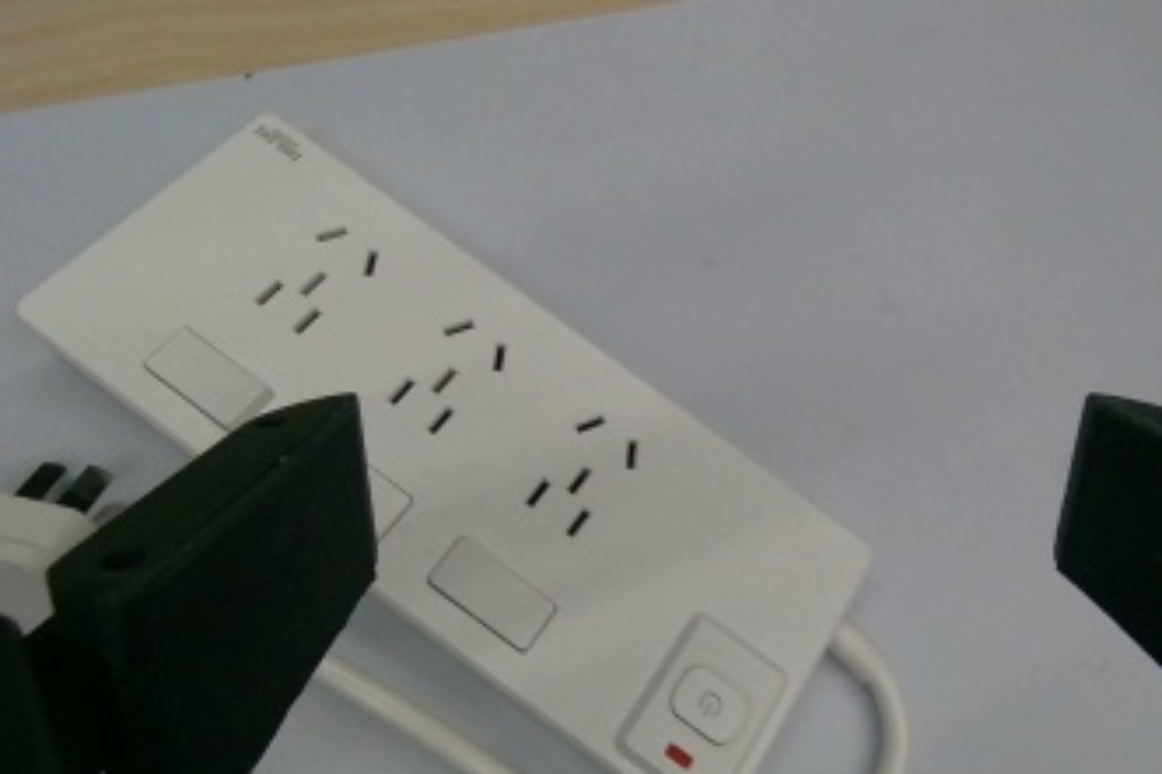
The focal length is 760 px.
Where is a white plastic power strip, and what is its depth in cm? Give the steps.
Location: (453, 460)
Edges: (138, 215), (792, 697)
Size in pixels = √((792 − 138)² + (697 − 215)²) = 812 px
Physical size ≈ 21.0 cm
Depth = focal length × physical size ÷ size in pixels = 760 × 21.0 ÷ 812 = 19.7 cm
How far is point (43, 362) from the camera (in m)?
0.20
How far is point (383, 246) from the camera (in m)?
0.21
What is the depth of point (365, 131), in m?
0.25
